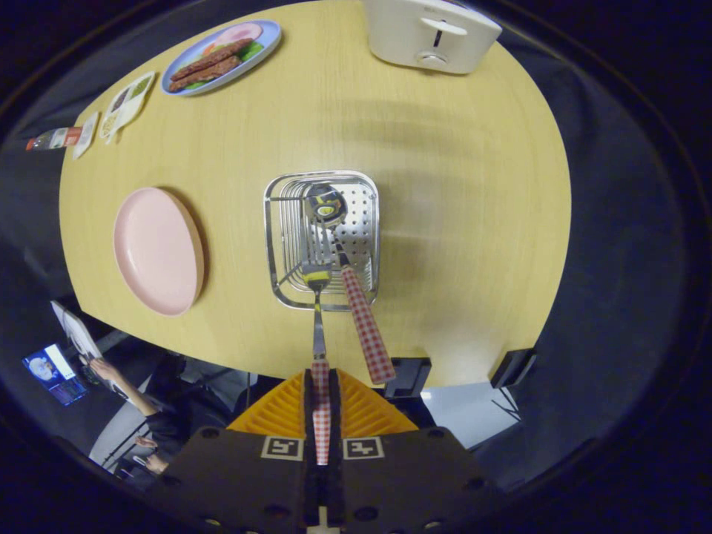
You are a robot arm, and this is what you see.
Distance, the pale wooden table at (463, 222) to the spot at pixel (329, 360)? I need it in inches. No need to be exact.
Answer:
10 inches.
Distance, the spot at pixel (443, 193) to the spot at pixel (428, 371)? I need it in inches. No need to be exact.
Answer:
10 inches.
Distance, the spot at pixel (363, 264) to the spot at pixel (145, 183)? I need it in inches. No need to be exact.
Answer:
14 inches.
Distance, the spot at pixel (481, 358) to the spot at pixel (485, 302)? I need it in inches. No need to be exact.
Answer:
4 inches.
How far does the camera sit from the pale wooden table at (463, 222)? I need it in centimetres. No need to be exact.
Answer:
23 centimetres.
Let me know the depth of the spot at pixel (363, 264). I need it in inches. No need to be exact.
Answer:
10 inches.
